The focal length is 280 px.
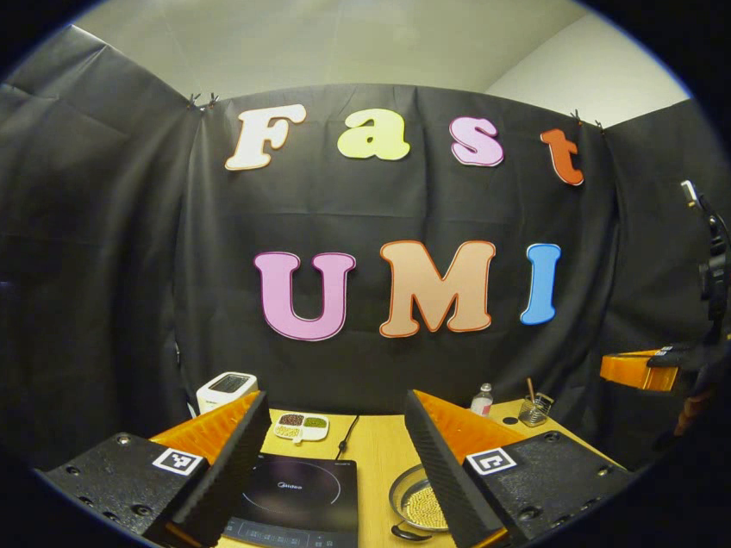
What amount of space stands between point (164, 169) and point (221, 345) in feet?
2.341

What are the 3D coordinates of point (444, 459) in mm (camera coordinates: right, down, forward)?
(31, 76, 75)

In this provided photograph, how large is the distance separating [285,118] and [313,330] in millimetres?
796

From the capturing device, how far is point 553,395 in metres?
0.799

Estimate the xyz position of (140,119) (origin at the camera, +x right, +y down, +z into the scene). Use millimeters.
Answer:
(-704, -571, 513)

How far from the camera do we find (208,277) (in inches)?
30.51

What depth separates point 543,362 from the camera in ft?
2.572

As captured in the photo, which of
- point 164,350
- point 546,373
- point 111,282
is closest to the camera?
point 111,282

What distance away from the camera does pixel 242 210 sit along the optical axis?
76.6 cm

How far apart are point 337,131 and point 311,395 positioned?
0.953 m

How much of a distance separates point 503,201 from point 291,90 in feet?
2.801

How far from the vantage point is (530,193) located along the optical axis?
2.451 feet

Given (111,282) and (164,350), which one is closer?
(111,282)

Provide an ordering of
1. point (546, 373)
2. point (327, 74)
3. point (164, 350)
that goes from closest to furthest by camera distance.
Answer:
point (164, 350)
point (546, 373)
point (327, 74)

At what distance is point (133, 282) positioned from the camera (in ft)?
1.956

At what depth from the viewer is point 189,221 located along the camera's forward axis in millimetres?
766

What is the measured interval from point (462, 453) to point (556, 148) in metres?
1.114

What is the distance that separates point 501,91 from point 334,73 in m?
0.882

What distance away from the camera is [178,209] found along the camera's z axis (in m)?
0.774

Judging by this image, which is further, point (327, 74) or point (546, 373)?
point (327, 74)

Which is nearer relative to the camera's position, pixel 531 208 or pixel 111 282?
pixel 111 282

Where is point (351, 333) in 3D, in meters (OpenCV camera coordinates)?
(-0.039, 0.192, 0.769)

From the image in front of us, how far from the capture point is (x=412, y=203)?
75.2cm
